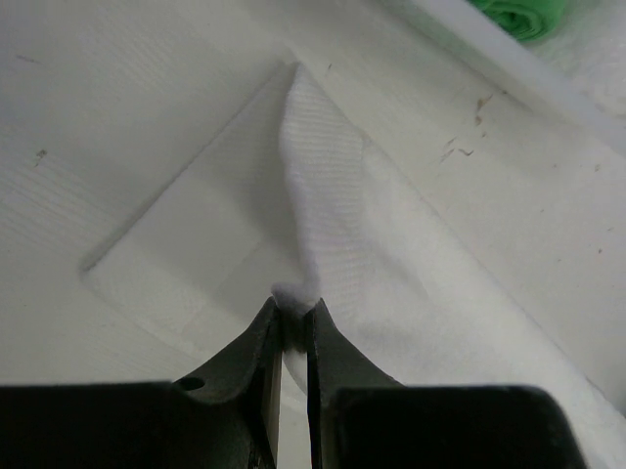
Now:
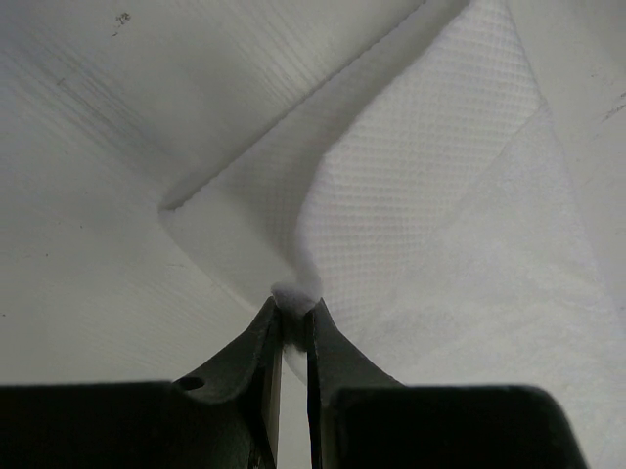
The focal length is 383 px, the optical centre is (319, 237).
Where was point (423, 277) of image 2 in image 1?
hidden
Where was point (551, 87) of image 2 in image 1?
[386, 144]
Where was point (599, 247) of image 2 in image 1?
[475, 261]
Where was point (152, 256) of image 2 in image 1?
[79, 310]
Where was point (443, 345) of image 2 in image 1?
hidden
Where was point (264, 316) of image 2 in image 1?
on the gripper
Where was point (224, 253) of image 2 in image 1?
[140, 301]
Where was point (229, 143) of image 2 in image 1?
[130, 215]
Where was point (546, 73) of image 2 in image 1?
[378, 135]
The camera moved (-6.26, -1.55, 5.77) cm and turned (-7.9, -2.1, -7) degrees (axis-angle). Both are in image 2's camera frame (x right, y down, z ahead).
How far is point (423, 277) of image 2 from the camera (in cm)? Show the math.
Match in image 1: hidden, so can't triangulate
Depth by eye ≈ 25.0 cm
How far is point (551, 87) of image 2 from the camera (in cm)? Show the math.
Match in image 1: (386, 144)
Lens distortion: small
Without the rotation = (386, 144) rotated by (7.9, 2.1, 7) degrees = (419, 95)
Parallax in x = 419 - 551 = -132 px
Pixels from centre = 419 - 319 = 100 px
Depth = (focal length · move right - pixels from centre · move ahead) / parallax = (383 · (-6.26) - 100 · 5.77) / (-132) = (-2397.58 - 577) / (-132) = -2974.58 / (-132) = 22.5 cm
